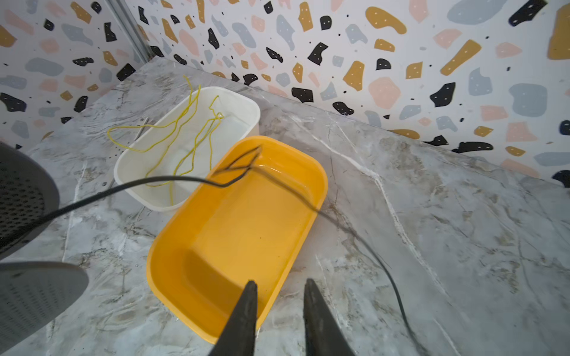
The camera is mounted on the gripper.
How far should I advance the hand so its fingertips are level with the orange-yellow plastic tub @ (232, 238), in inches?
6.9 in from the fingertips.
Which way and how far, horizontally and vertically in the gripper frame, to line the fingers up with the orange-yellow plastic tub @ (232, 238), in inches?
In the gripper frame, pointing the fingers straight at the orange-yellow plastic tub @ (232, 238) calls for a shift of 2.8 in to the left and 5.2 in down.
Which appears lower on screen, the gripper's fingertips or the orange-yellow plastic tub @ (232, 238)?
The gripper's fingertips are lower in the camera image.
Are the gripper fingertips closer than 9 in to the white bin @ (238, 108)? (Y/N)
N
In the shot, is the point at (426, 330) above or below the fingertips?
In the shot, the point at (426, 330) is below the fingertips.
